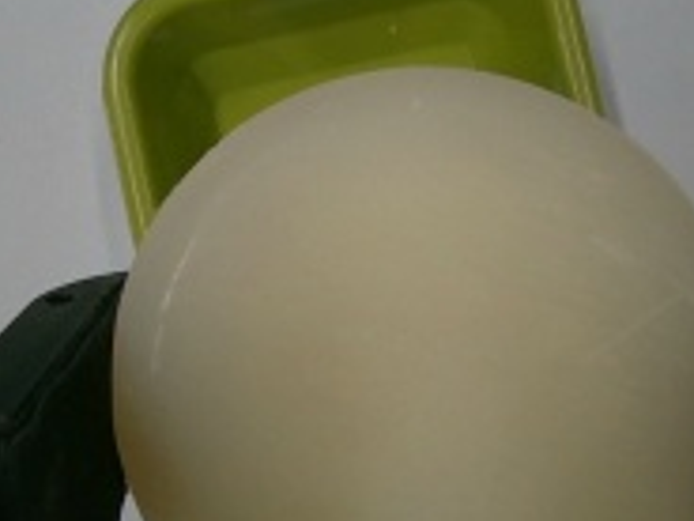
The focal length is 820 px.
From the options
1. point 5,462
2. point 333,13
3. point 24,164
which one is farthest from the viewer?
point 24,164

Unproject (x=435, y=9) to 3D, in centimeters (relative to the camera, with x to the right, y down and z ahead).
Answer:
(1.9, -5.4, 17.7)

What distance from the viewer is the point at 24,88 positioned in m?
0.195

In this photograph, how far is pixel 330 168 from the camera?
0.076 m

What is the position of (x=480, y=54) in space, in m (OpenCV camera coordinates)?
(0.029, -0.045, 0.182)

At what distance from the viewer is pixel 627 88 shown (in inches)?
7.61

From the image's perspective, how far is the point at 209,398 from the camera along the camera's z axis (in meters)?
0.076

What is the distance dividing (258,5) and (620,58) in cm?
8.7

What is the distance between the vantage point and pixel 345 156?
0.076 meters

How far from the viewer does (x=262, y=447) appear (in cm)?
7.6

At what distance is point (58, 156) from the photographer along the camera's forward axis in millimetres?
194

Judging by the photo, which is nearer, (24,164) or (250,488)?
(250,488)

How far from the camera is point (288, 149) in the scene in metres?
0.078

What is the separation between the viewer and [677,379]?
0.077 metres

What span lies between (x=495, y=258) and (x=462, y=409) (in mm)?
14

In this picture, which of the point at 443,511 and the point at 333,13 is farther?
the point at 333,13

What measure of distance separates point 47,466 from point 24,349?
0.043 ft

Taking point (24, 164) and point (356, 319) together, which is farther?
point (24, 164)

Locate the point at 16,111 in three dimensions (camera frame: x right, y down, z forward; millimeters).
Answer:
(-79, -36, 195)

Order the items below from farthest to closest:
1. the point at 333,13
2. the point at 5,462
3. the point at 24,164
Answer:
the point at 24,164, the point at 333,13, the point at 5,462

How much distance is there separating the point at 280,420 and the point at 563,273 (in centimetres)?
2.9

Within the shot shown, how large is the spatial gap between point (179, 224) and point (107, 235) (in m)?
0.120
